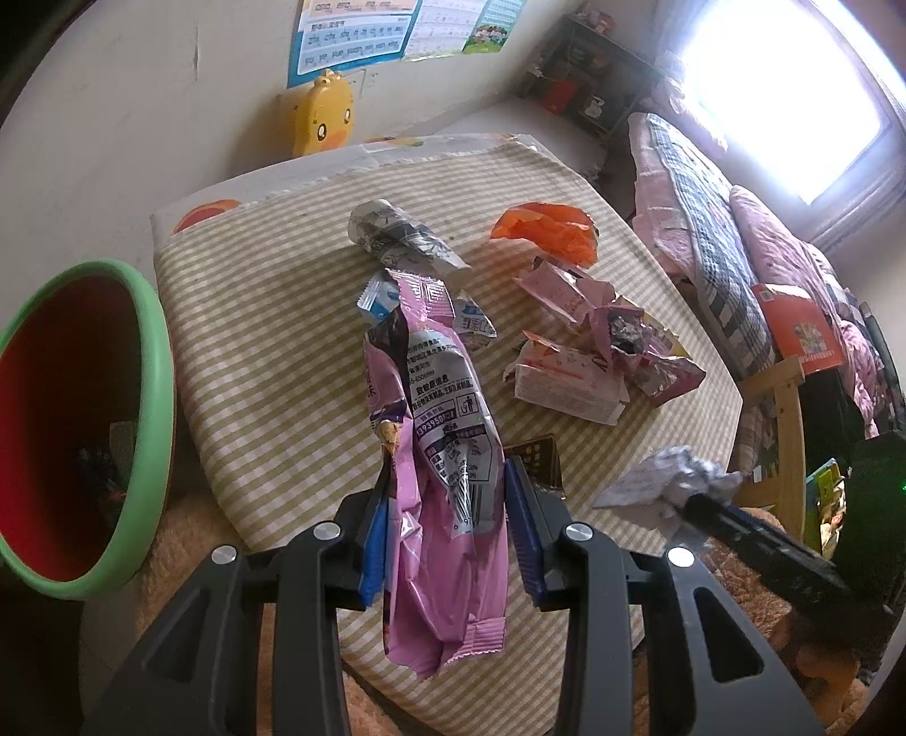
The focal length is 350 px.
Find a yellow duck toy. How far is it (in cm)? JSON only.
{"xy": [325, 116], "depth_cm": 47.4}
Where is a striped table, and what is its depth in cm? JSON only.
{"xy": [270, 362], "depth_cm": 19.8}
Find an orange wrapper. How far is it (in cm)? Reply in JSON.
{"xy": [548, 229], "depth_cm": 26.0}
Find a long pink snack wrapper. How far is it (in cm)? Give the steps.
Position in the image: (438, 452)
Endpoints: (393, 475), (502, 468)
Apparent size = √((502 − 393)² + (475 − 468)²) = 109 px
True size ≈ 3.5 cm
Distance from the camera = focal length × true size / apparent size = 350 × 3.5 / 109 = 11.2 cm
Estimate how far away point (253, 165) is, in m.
0.489
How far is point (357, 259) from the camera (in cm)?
24.9
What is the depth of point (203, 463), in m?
0.161
